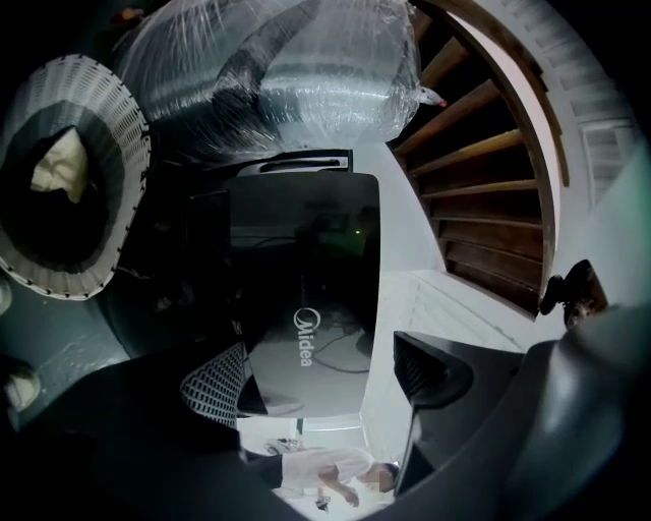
Prompt: Checking: how far is pixel (442,230) from my camera right now? A rough figure will do. Spell it out.
Response: one hundred fifty centimetres

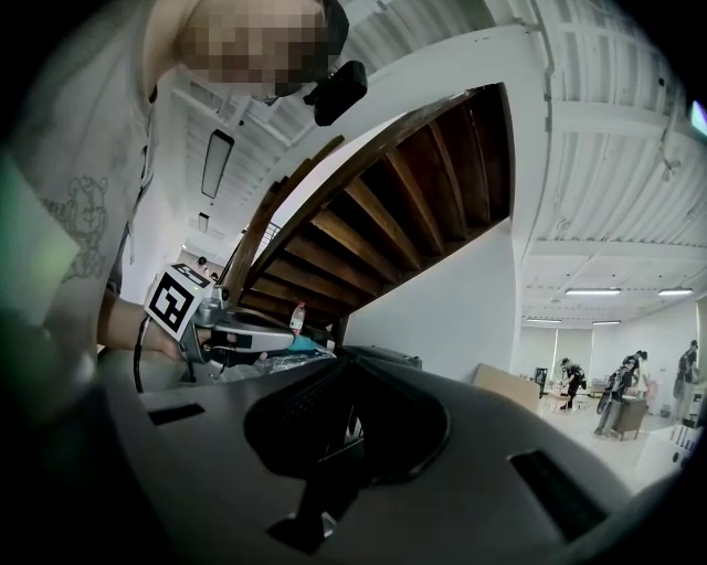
Prompt: Checking: how far is pixel (253,266) from my camera right now? A rough figure will do. Spell it out.
Response: one hundred twenty-seven centimetres

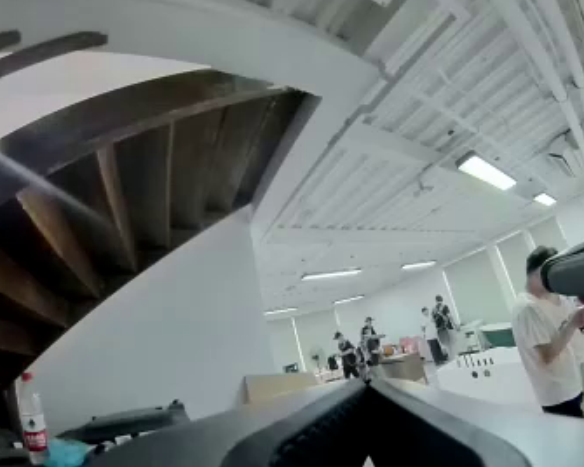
Prompt: Checking: how far is pixel (457,382) from my camera right now? A rough figure will do. Spell it out.
Response: two hundred ninety centimetres

